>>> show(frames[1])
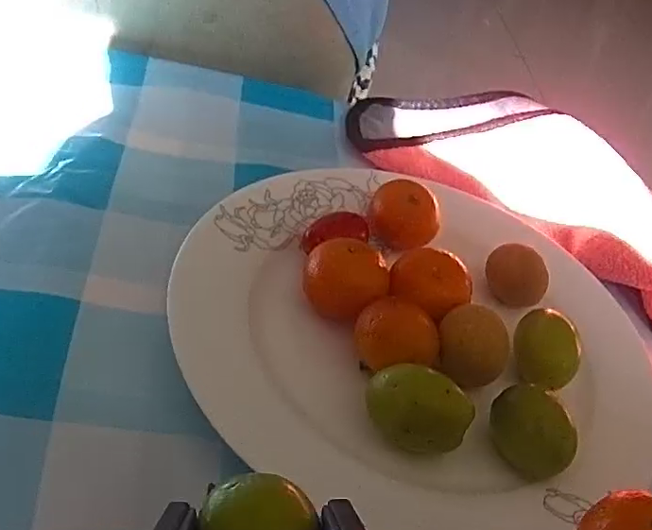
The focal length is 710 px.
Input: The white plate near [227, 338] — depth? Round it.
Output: 24 centimetres.
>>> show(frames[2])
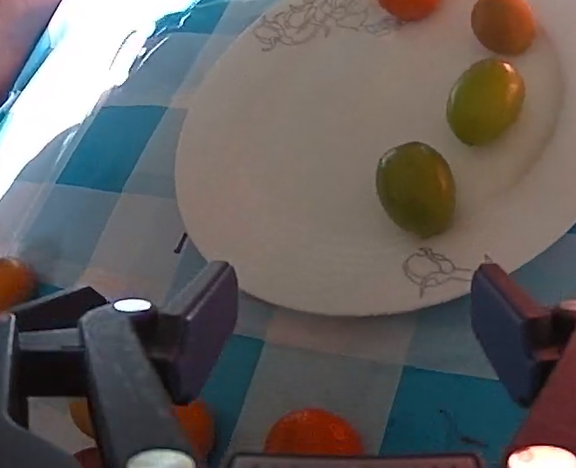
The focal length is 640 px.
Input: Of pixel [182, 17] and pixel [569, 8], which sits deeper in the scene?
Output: Pixel [182, 17].
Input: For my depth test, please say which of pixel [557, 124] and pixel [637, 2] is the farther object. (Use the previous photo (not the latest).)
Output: Pixel [637, 2].
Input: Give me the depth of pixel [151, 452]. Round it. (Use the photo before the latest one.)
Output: 21 centimetres.
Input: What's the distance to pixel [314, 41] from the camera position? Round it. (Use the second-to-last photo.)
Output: 41 centimetres.
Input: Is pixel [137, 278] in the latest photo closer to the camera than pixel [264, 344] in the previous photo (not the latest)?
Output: No.
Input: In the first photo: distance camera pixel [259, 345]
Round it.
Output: 25 centimetres.
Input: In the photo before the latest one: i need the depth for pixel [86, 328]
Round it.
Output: 24 centimetres.
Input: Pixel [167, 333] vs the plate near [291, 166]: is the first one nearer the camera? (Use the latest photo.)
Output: Yes.
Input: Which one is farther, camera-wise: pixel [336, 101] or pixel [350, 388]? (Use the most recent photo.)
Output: Pixel [336, 101].
